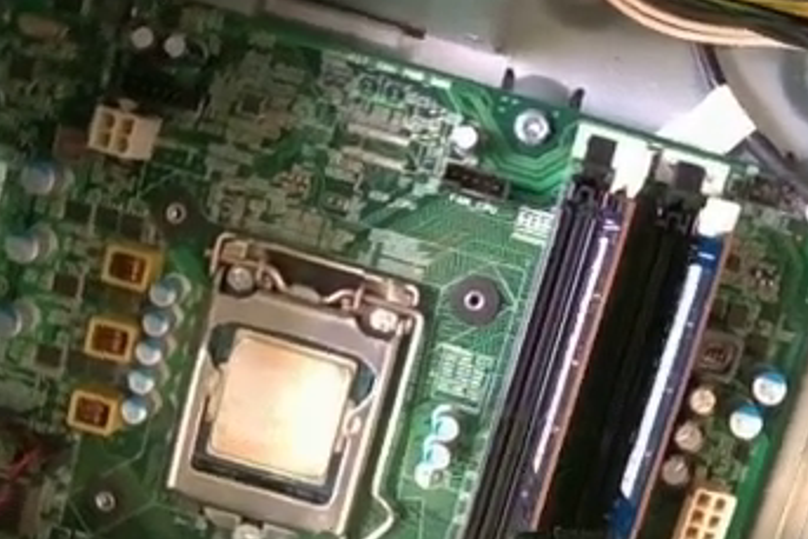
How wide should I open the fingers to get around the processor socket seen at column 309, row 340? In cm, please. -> 5.0 cm
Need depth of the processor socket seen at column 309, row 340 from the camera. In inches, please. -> That's 8.8 in.
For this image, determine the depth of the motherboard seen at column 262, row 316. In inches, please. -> Looks like 8.8 in.
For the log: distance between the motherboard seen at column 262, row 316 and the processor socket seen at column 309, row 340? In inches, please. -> About 0.5 in, straight-line.
